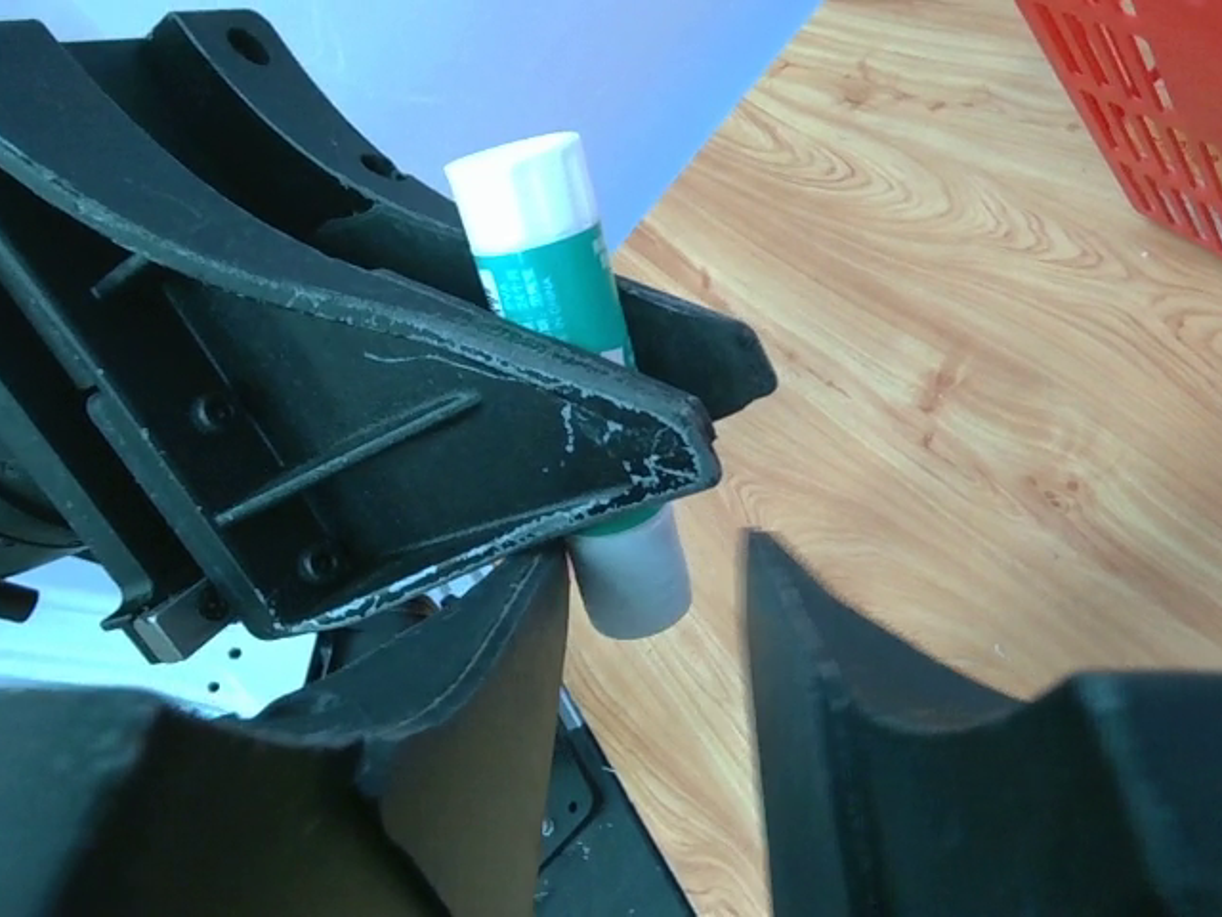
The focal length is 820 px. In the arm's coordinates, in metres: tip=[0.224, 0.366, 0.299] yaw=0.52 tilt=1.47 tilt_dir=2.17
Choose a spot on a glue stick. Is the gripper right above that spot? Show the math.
Glue stick: at (632, 575)
Going straight down, the gripper lands at: (621, 553)
Error right in the image ≈ 0.008 m
Error up in the image ≈ -0.009 m
Image right, in the arm's axes = (cos(yaw), sin(yaw)) = (cos(0.52), sin(0.52)) = (0.868, 0.497)
Image up, in the arm's axes = (-sin(yaw), cos(yaw)) = (-0.497, 0.868)
Move = error right × image right + error up × image up = 0.008 × (0.868, 0.497) + (-0.009) × (-0.497, 0.868) = (0.011, -0.004) m
Target = tip + move = (0.224, 0.366) + (0.011, -0.004) = (0.235, 0.362) m
Distance to move = √(0.011² + (-0.004)²) = 0.012 m
Lined up (within 0.02 m)? 0.012 < 0.02, so yes
